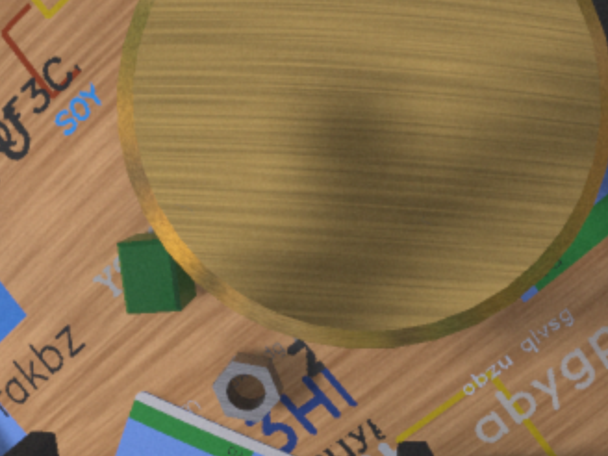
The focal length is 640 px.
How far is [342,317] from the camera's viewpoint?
0.293 feet

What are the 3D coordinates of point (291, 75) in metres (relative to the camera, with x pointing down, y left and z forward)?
(-0.021, 0.002, 0.086)

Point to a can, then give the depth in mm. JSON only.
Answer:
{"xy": [366, 102], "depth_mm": 85}

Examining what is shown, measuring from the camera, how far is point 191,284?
0.199 metres

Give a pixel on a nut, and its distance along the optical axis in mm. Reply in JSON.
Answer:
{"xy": [243, 403], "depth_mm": 204}

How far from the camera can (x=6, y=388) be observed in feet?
0.707

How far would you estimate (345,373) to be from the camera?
20.5cm

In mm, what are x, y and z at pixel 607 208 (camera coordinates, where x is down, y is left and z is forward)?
(-7, -98, 191)

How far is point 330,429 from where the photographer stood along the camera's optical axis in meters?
0.208

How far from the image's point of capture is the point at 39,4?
19.6 centimetres

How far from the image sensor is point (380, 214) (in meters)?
0.087

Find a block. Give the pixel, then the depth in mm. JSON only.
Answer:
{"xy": [152, 277], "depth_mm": 183}

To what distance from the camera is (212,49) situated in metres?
0.086
